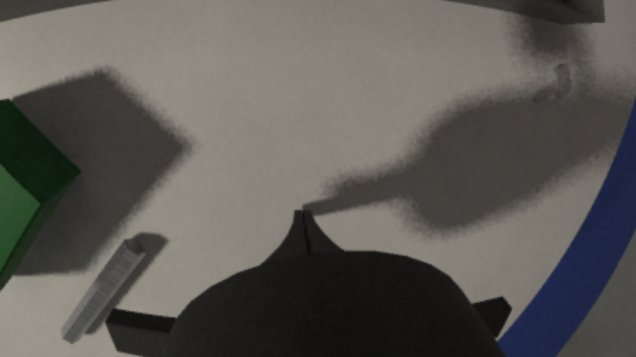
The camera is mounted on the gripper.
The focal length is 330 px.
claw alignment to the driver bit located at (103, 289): 7.5 cm to the left and 2.4 cm down.
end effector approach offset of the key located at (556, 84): 3.7 cm.
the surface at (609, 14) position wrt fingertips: 26.2 cm to the right, 11.4 cm up and 6.8 cm forward.
